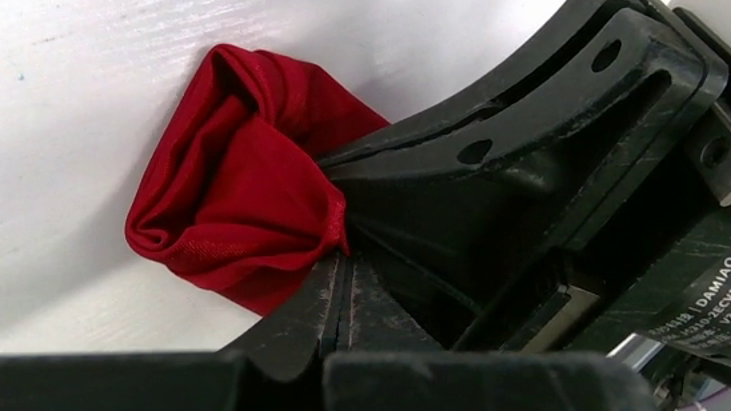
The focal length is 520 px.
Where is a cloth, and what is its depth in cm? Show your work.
Position in the image: (236, 208)
Edges: (209, 289), (313, 65)
Size in pixels = √((313 − 209)² + (289 − 65)²) = 247 px
Real size ≈ 7.6 cm
Distance from the camera = focal length × real size ÷ size in pixels = 520 × 7.6 ÷ 247 = 16.0 cm
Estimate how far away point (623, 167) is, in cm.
10.7
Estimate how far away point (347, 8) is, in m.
0.172
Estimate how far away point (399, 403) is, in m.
0.032
